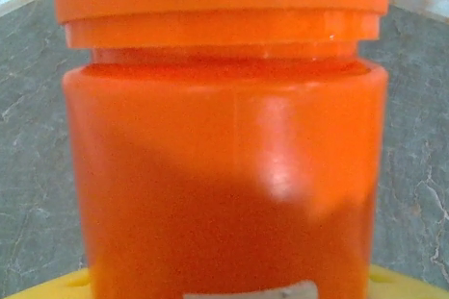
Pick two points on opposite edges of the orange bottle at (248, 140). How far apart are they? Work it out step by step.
Physical size ≈ 4.6 cm
Edge pixels: (71, 140), (380, 140)
Size in the image = 380 - 71 = 309 px
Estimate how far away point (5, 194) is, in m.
0.318
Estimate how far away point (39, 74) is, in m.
0.418
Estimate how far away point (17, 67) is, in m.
0.423
